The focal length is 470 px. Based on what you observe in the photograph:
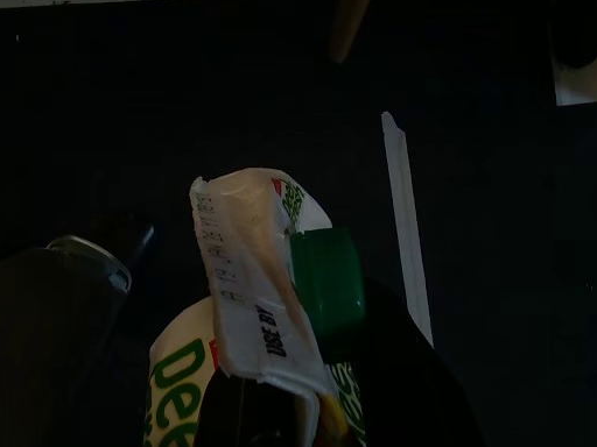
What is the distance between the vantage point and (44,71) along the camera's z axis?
611mm

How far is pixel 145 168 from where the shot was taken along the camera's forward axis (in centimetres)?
64.6

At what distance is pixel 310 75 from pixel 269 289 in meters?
0.639

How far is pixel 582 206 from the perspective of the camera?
0.775m

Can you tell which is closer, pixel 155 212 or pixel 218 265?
pixel 218 265

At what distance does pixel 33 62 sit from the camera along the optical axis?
60.6 cm

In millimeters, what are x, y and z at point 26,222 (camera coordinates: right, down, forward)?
(-371, -1, 619)

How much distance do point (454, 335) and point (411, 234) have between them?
174 mm

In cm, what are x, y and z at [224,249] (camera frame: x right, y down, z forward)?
(-1.2, 0.4, 7.9)

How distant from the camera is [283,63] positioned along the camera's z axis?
2.179 feet

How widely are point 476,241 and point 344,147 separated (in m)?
0.255

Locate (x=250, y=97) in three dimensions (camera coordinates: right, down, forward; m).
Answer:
(-0.068, -0.183, 0.665)

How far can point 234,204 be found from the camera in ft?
0.303

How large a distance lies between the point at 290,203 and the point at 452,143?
2.180 feet

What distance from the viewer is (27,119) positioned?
0.610m

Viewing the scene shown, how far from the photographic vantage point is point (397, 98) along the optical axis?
2.290 feet

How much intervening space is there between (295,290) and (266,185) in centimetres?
3.3

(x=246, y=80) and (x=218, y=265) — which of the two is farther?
(x=246, y=80)

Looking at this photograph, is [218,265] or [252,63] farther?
[252,63]

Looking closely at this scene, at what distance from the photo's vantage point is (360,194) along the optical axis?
27.48 inches

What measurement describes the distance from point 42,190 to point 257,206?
2.066 ft
